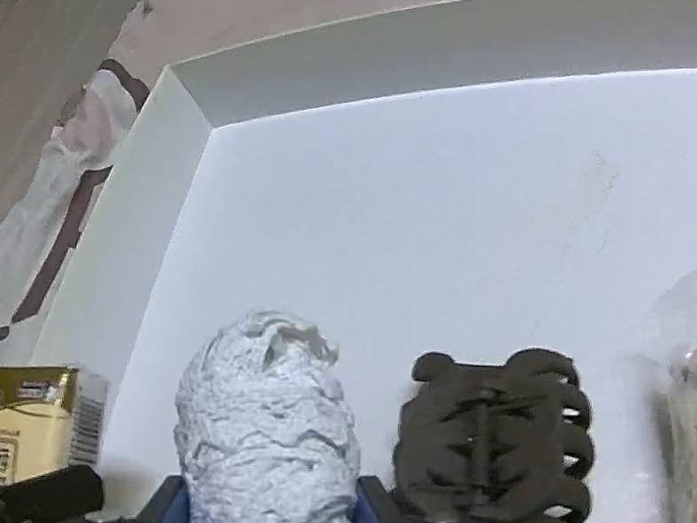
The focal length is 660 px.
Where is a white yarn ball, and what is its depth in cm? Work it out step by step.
Position in the image: (268, 458)
Edge pixels: (188, 489), (359, 470)
Size in pixels = √((359 - 188)² + (489 - 470)²) = 172 px
True size ≈ 3.5 cm
Depth = focal length × true size / size in pixels = 660 × 3.5 / 172 = 13.4 cm
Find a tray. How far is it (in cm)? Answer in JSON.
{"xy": [485, 7], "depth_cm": 26.3}
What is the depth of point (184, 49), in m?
0.41
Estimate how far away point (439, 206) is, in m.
0.27
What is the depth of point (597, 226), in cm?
23.4
